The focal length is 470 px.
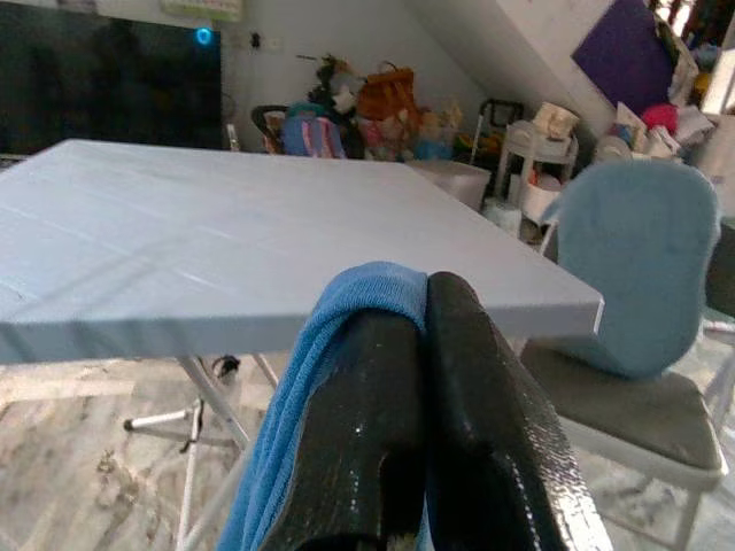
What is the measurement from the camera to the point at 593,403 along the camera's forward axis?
0.852 m

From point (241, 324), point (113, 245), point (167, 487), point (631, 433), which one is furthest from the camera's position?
point (167, 487)

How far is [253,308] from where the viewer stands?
0.386 metres

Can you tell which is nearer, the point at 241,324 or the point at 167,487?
the point at 241,324

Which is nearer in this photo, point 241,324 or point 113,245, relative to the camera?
point 241,324

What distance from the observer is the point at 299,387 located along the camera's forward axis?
0.272ft

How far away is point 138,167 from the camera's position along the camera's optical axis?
840 mm

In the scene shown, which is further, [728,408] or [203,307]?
[728,408]

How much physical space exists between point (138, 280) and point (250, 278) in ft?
0.320

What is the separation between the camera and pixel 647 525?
109.6 cm

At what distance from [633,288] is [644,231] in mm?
115

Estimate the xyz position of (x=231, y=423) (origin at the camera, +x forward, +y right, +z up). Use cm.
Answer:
(71.0, -20.6, -23.2)

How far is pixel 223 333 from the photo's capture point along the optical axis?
1.225 ft

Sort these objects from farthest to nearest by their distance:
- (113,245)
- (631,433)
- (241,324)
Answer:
(631,433) > (113,245) > (241,324)

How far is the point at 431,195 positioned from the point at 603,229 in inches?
15.37

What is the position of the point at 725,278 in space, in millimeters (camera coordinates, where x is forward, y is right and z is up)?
(910, 705, -14)

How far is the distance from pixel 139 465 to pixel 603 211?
116.5 cm

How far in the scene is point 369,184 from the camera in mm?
880

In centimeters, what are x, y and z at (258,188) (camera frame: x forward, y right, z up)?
(79.1, -18.2, 14.0)

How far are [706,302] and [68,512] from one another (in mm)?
1349

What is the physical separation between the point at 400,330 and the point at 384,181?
0.858m

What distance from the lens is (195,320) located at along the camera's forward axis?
0.365m

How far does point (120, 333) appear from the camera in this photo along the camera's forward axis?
1.160ft
